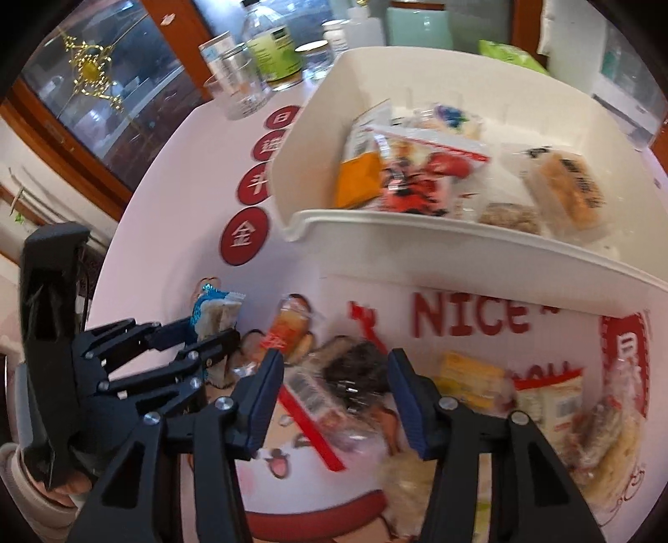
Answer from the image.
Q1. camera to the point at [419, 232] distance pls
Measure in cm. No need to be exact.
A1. 10 centimetres.

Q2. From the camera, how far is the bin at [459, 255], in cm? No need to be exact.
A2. 11 centimetres.

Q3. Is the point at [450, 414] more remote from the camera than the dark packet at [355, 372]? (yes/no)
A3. No.

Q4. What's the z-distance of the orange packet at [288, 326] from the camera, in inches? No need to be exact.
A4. 7 inches.

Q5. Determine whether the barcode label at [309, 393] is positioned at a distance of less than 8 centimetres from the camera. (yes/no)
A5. No.

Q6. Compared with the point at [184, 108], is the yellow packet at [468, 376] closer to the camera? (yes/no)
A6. Yes.

